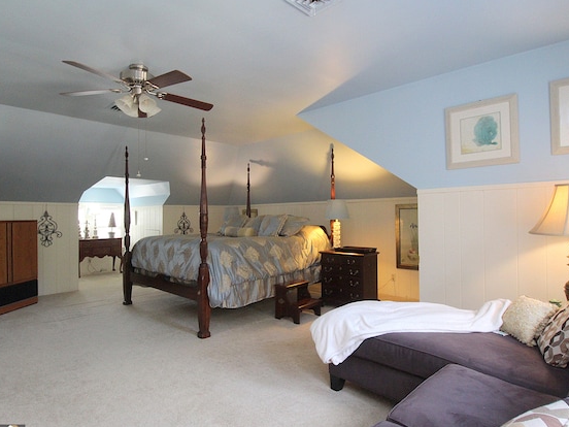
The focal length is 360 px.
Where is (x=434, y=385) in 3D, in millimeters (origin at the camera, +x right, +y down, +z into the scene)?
(649, 744, 1546)

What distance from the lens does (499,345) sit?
6.17ft

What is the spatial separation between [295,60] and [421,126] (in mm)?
1347

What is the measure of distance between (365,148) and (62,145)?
3.96 metres

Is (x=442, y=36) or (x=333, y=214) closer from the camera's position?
(x=442, y=36)

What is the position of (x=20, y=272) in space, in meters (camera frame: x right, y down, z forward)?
(-3.53, 0.79, 4.78)

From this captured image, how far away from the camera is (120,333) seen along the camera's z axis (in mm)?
3665

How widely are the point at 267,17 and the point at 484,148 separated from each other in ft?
6.77

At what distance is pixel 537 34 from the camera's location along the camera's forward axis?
8.13ft

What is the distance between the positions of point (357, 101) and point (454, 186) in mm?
1295

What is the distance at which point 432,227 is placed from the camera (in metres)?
3.38

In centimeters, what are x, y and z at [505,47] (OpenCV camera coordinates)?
(165, -124, 268)

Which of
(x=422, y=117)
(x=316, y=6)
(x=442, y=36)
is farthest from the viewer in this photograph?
(x=422, y=117)

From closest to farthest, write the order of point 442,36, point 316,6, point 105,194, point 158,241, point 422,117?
point 316,6, point 442,36, point 422,117, point 158,241, point 105,194

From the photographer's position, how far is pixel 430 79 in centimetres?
324

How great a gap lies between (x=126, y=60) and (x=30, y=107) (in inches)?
82.9

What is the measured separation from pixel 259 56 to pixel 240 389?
2.45m

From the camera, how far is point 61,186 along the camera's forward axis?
17.6 feet

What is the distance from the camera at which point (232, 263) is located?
3.86 metres

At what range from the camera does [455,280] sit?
3.22m

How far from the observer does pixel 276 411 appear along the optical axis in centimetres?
217

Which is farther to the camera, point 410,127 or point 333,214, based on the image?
point 333,214

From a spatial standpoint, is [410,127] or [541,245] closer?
[541,245]
